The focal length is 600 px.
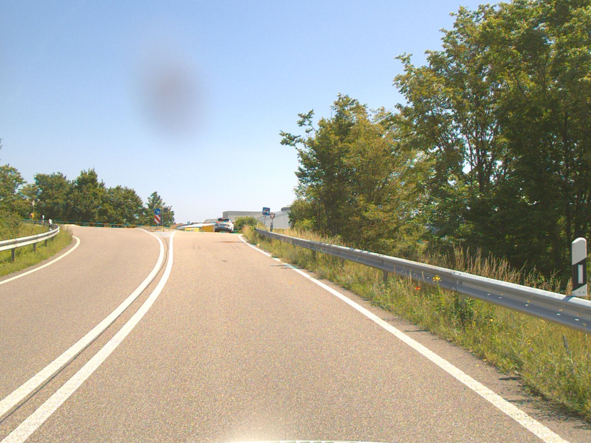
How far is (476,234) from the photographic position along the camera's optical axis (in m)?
16.3

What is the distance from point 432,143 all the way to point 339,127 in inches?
589

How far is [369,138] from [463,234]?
17.8 meters

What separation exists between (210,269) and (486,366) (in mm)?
12466

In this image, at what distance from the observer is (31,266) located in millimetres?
18832

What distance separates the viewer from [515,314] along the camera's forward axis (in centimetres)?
732

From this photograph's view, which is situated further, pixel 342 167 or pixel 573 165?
pixel 342 167

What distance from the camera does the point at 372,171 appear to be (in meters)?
33.3

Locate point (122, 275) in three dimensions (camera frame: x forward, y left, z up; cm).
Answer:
(1619, 466, -139)

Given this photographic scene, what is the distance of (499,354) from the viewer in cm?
661

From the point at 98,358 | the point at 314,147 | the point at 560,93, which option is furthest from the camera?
the point at 314,147

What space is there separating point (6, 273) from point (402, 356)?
13.1 meters

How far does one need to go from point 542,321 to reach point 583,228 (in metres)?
8.92

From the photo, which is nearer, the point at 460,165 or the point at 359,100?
the point at 460,165

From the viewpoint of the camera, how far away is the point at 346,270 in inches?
568

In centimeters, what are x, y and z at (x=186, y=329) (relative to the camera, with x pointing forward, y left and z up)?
(846, 153, -144)

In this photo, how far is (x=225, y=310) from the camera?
10181 mm

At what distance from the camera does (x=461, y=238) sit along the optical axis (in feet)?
56.1

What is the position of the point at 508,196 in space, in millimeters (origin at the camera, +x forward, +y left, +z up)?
(15577, -5441, 613)

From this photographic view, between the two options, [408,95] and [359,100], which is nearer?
[408,95]

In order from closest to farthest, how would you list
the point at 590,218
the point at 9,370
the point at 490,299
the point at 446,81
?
the point at 9,370, the point at 490,299, the point at 590,218, the point at 446,81

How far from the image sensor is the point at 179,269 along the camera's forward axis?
59.0ft

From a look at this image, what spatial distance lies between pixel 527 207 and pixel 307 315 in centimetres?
863
